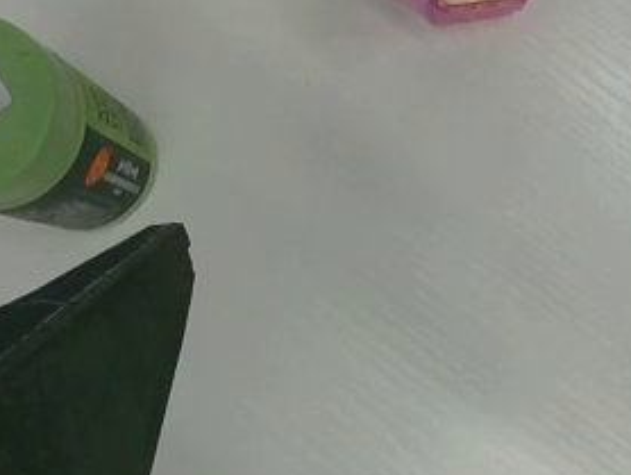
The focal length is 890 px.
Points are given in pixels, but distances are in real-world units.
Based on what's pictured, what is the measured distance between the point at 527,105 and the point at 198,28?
0.129 metres

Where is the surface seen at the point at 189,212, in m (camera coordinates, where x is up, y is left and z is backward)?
(0.010, 0.046, -0.335)

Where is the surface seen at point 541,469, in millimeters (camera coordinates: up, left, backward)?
(-82, -81, -319)

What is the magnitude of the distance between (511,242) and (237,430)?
0.392 feet

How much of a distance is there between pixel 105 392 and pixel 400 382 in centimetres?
21.5

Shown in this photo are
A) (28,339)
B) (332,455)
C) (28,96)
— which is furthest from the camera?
(332,455)

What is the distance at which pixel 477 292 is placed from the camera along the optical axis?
32.5 centimetres

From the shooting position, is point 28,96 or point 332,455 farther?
point 332,455

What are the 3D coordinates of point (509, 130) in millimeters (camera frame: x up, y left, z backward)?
(40, -73, -328)

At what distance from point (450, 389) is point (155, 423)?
198mm

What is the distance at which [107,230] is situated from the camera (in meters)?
0.336

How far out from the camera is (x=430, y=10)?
0.325 metres

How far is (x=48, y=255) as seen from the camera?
0.338 m

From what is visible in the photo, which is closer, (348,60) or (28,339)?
(28,339)

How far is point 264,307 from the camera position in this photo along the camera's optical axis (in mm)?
331

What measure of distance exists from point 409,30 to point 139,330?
23.0cm

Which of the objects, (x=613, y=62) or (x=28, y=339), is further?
(x=613, y=62)

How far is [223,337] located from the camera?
0.331 meters

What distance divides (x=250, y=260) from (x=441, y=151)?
0.266 feet

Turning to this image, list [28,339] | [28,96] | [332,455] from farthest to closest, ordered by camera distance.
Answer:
1. [332,455]
2. [28,96]
3. [28,339]

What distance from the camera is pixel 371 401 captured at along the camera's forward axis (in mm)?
325

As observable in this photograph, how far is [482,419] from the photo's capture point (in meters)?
0.322

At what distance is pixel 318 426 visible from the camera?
326mm
